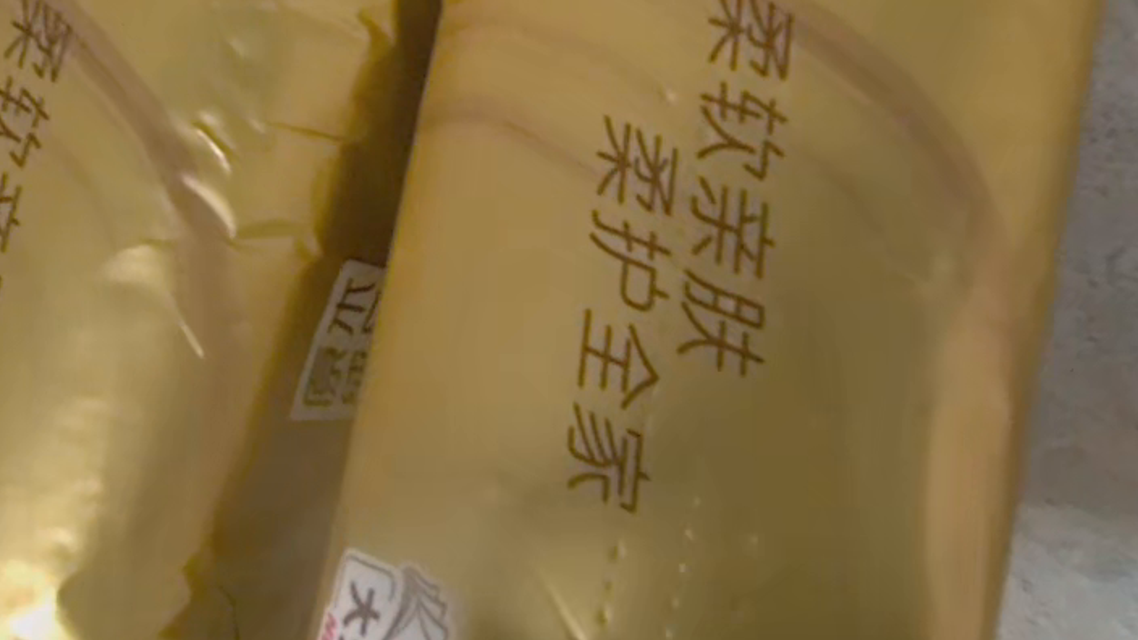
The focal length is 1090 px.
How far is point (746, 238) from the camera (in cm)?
12.4
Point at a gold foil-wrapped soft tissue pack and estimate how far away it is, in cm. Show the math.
Pixel: (678, 496)
Edges: (401, 226), (1042, 337)
Size in the image = sqrt((1042 - 401)^2 + (337 - 226)^2) = 651 px
True size: about 7.7 cm
Depth = focal length * true size / size in the image = 1090 * 7.7 / 651 = 12.9 cm
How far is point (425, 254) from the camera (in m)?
0.135
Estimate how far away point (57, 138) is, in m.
0.144
